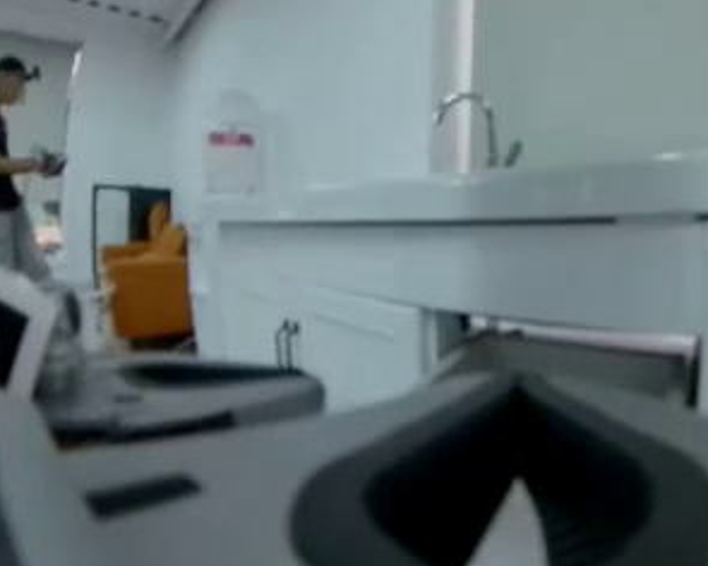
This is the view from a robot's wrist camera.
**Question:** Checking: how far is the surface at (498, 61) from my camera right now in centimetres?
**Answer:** 90.6

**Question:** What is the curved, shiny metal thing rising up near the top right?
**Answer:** A faucet

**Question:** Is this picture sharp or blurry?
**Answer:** Rather blurry

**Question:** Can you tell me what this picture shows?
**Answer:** A blurry view of a white room with a long counter and cabinets, an orange armchair in the background, a person standing at the left, and grey and black equipment in the foreground.

